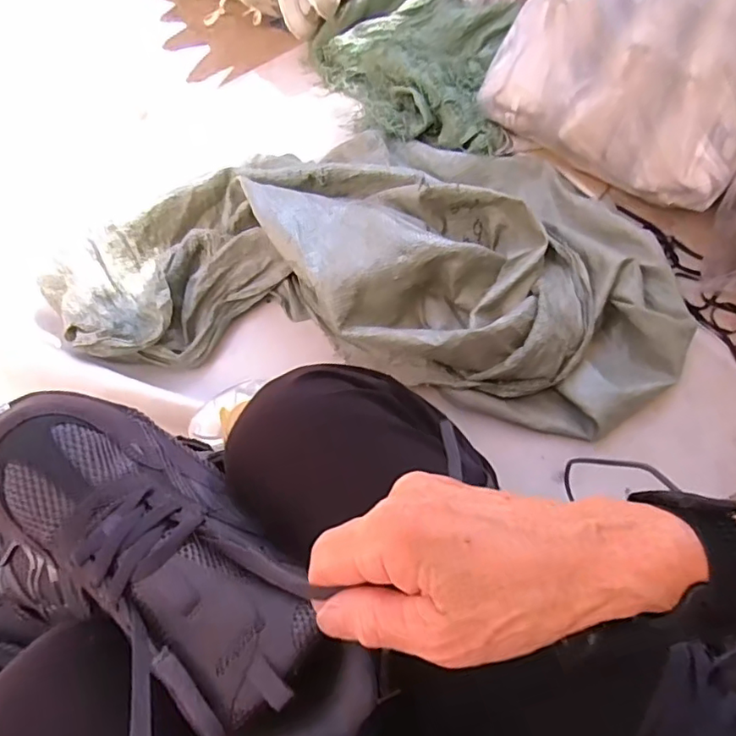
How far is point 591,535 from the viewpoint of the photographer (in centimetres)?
20.6

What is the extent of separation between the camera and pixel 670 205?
2.938 ft

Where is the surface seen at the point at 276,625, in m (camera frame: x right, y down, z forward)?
(-0.044, 0.124, 0.271)

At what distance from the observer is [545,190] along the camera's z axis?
90.5 cm

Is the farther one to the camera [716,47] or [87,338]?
[716,47]

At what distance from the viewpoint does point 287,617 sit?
0.895 ft

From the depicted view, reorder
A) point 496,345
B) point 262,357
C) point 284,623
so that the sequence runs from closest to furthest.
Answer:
point 284,623 → point 496,345 → point 262,357

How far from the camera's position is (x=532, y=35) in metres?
0.880

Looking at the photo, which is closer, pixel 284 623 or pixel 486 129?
pixel 284 623

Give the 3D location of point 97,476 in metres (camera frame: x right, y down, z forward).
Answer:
(-0.140, 0.056, 0.292)

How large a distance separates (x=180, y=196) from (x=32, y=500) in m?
0.639

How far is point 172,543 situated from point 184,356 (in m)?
0.532

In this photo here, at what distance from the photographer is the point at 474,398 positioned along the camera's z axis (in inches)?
29.91

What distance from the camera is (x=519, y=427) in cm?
76.2

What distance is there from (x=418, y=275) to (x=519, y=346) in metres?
0.160

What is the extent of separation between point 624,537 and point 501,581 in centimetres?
4.9

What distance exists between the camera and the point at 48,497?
0.283 m

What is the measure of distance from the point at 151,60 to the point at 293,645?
3.789 feet

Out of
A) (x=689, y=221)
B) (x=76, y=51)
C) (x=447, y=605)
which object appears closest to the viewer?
(x=447, y=605)

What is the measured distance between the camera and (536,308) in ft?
2.395

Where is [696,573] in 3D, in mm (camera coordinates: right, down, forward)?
(116, 72, 198)

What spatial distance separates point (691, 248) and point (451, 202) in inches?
15.92

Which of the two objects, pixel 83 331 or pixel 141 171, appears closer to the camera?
pixel 83 331
